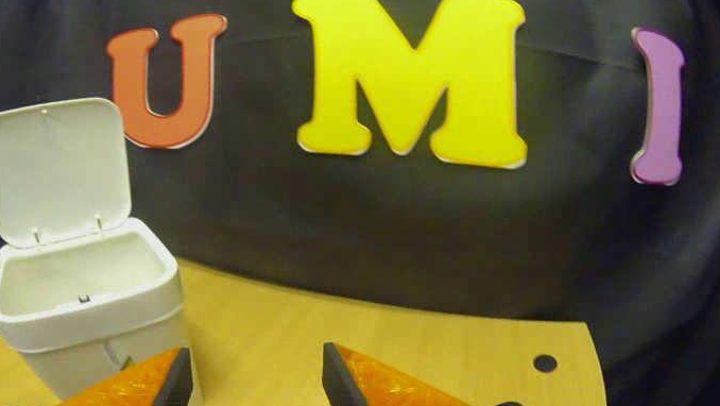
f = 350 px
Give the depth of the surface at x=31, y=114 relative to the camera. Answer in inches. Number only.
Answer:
9.4
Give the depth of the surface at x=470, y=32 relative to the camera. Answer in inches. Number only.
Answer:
16.9
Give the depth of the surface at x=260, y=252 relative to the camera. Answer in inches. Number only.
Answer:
25.2
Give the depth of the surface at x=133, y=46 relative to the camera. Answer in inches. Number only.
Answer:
20.4
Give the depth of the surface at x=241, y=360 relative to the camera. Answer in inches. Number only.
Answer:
18.8
